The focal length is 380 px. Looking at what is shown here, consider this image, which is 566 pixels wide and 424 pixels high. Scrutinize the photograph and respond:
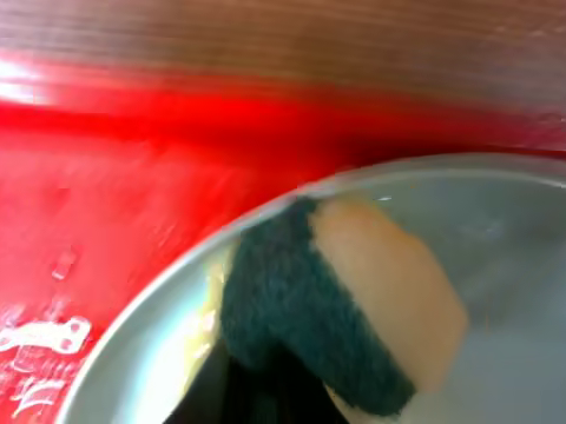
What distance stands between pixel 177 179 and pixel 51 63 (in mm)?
37

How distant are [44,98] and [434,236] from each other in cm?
9.9

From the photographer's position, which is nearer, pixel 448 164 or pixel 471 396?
pixel 448 164

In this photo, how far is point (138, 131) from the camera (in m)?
0.086

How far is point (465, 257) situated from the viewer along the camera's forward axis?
104 mm

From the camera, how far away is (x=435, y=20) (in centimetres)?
9.0

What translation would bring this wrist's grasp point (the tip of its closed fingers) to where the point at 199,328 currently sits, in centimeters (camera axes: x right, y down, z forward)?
(-1.5, -0.3, 0.4)

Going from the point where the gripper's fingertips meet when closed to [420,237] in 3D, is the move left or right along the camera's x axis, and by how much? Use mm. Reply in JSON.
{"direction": "right", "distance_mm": 42}

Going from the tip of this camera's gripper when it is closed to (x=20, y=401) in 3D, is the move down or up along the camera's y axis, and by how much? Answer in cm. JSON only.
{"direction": "down", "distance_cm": 2.0}

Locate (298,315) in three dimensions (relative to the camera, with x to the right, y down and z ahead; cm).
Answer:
(0.4, 2.4, 9.1)

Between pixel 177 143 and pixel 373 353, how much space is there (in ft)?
0.237

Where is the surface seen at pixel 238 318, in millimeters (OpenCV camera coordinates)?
(-10, 25, 88)

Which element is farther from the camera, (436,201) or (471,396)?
(471,396)

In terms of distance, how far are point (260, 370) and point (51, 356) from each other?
63mm

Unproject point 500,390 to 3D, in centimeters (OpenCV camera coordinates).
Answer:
(6.5, 5.4, 11.8)

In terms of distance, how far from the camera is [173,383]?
0.103 meters

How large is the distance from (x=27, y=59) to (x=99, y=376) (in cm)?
8.2

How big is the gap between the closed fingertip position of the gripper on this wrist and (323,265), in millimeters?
27

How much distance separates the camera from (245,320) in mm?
87

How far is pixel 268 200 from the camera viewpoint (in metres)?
0.095

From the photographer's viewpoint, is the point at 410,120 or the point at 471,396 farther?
the point at 471,396

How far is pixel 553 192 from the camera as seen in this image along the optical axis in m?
0.100

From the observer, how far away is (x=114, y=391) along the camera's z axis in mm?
104

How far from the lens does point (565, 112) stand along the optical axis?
4.00 inches

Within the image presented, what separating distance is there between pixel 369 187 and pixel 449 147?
25 mm
